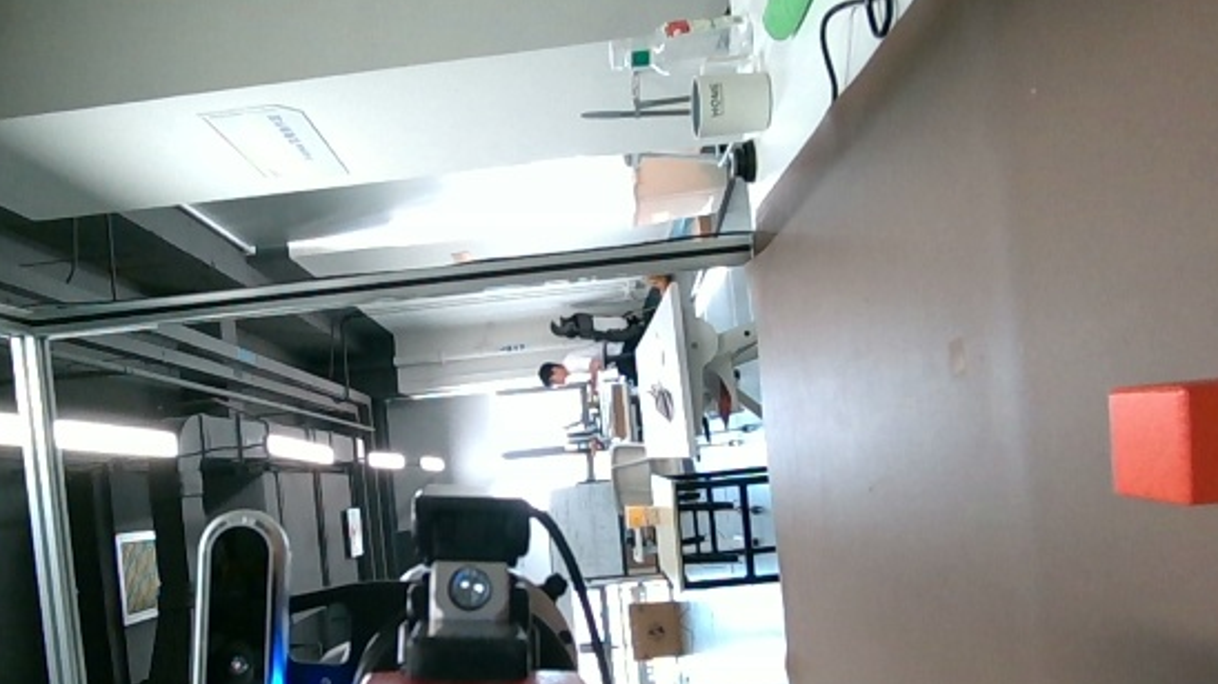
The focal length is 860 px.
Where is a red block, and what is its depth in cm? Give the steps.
Location: (1176, 434)
Opposite edges: (1175, 385), (1175, 503)
Size in the image = 503 - 385 = 118 px
Actual size ≈ 4.9 cm
Distance = focal length * actual size / size in the image = 860 * 4.9 / 118 = 35.7 cm
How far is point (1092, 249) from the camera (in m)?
0.471
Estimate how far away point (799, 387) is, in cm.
113.4
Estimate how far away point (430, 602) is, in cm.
19.2
